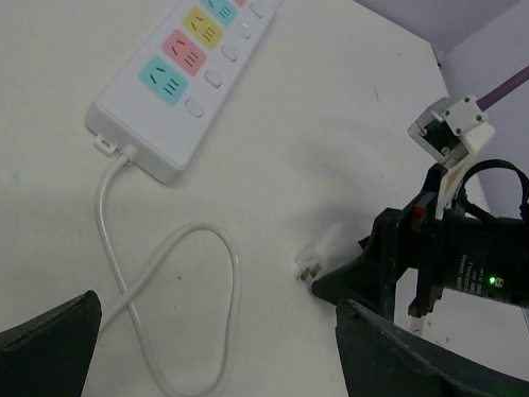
**Question:** Advance the TCP 40 cm along its approach direction: would it remain short of the plug @ x=334, y=248?
(A) Yes
(B) No
**Answer:** (B)

**Question:** What is the depth gap between the gripper fingertips and the white power strip @ x=159, y=106, along the approach direction only?
(A) 20.5 cm
(B) 60.6 cm
(C) 35.2 cm
**Answer:** (A)

**Question:** The plug @ x=334, y=248, left or right of the fingertips, and how much?
(A) 9.7 cm right
(B) 9.7 cm left
**Answer:** (A)

**Question:** Operator check: the white power strip @ x=159, y=106 left or right of TCP?
(A) right
(B) left
**Answer:** (B)

